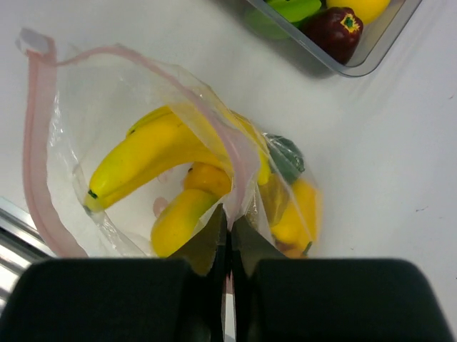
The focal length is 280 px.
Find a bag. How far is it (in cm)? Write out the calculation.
Location: (96, 92)
Endpoints: (24, 143), (291, 143)
Size in pixels = 291 - 24 = 267 px
Real size ≈ 32.8 cm
Depth = focal length · real size / size in pixels = 280 · 32.8 / 267 = 34.4 cm
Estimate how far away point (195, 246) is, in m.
0.088
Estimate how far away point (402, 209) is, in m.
0.414
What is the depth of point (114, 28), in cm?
35.1
